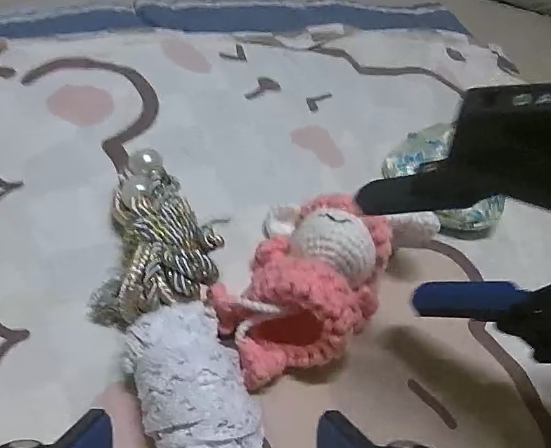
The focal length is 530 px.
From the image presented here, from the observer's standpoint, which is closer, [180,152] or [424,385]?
[424,385]

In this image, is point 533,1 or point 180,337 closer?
point 180,337

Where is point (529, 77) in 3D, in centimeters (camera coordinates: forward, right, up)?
(60.0, 32.6, 19.5)

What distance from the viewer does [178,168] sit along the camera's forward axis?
32.1 cm

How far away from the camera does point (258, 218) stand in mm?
311

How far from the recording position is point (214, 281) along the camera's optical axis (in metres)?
0.239

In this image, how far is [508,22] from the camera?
2.425 feet

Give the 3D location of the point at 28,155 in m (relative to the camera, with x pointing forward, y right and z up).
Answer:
(0.296, -0.150, 0.046)

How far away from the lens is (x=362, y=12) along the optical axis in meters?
0.571

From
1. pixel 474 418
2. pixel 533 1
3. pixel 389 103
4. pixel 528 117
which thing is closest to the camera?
pixel 528 117

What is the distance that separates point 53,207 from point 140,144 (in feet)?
0.249

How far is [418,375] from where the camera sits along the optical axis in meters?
0.260

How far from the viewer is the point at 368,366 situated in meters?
0.257

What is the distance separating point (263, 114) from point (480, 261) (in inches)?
7.23

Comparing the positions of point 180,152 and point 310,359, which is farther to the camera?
point 180,152

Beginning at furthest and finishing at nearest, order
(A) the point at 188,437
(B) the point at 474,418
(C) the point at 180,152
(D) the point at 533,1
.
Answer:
(D) the point at 533,1 → (C) the point at 180,152 → (B) the point at 474,418 → (A) the point at 188,437

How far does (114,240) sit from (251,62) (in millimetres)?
219

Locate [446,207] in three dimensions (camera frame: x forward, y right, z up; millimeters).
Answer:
(196, 66, 8)

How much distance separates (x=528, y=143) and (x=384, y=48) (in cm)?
36.4

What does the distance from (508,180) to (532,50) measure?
2.113ft

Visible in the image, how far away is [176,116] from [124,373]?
0.637 ft

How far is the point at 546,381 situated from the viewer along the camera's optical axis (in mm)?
278

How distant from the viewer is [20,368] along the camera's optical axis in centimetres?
20.8
